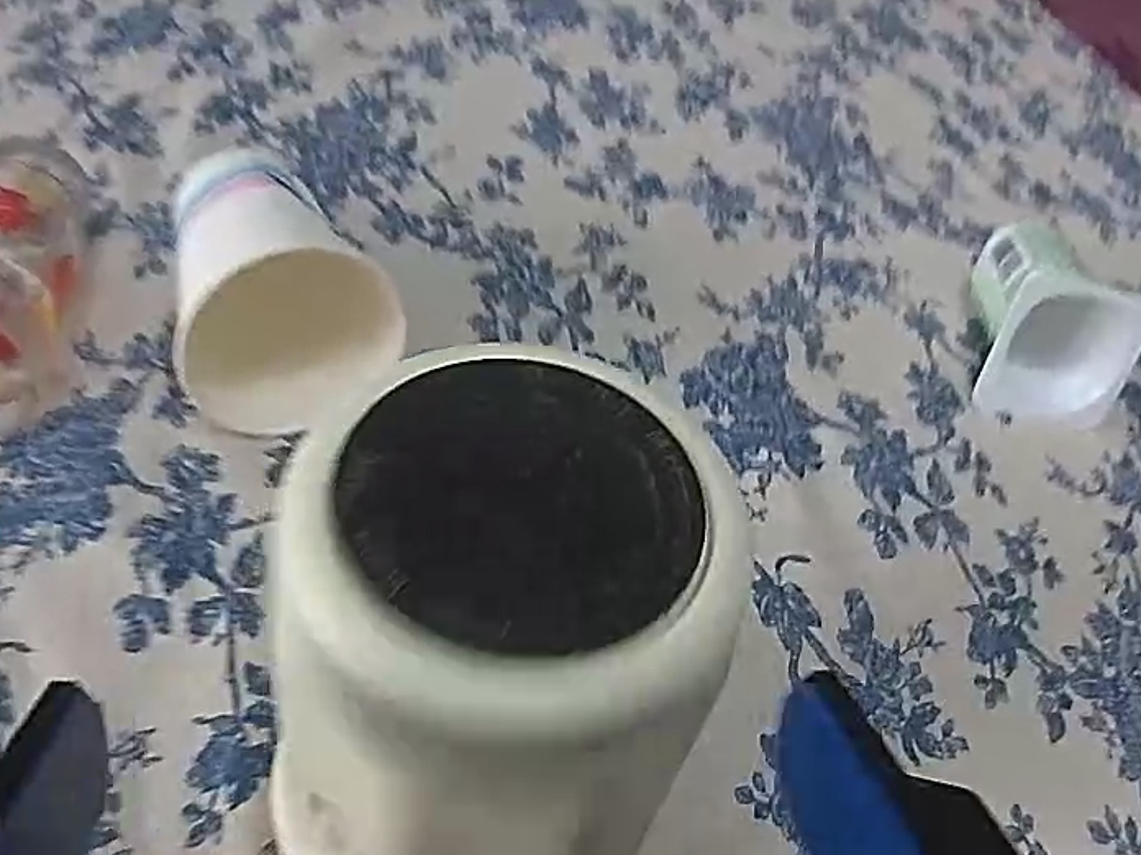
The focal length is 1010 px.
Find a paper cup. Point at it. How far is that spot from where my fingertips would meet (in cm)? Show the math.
Where the fingertips would meet: pixel (444, 685), depth: about 13.1 cm
Paper cup: pixel (277, 312), depth: about 29.9 cm
Forward = object depth - fingertip depth = 29.9 - 13.1 = 16.8 cm
Right of the fingertips: about -5.0 cm
Down from the fingertips: about -6.8 cm
Total distance = sqrt(forward^2 + right^2 + down^2) = sqrt(16.8^2 + (-5.0)^2 + (-6.8)^2) = 18.8 cm
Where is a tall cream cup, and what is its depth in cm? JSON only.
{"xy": [499, 672], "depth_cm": 12.5}
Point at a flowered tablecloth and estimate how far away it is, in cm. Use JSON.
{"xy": [1023, 705], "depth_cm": 26.7}
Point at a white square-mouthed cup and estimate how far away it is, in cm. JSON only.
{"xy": [1056, 328], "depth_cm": 32.9}
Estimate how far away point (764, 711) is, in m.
0.267
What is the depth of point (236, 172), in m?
0.324
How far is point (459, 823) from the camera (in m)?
0.144
